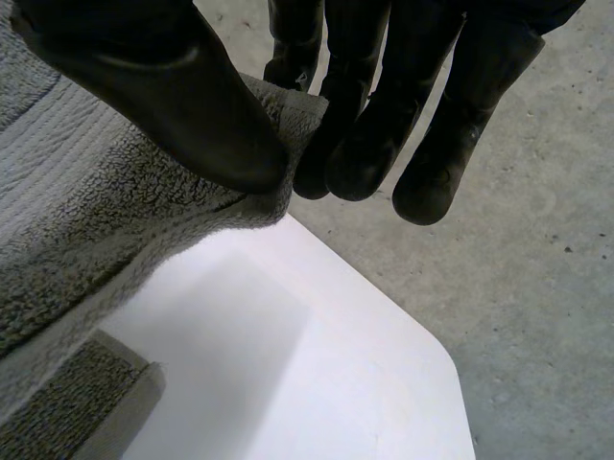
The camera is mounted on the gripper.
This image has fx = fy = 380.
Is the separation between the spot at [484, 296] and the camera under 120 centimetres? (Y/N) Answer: Y
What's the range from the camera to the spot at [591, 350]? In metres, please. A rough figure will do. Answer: 0.51 metres
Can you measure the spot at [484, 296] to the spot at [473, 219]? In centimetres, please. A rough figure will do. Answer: 11 centimetres
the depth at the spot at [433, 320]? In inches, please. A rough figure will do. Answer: 22 inches
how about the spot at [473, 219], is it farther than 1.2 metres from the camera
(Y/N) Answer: N
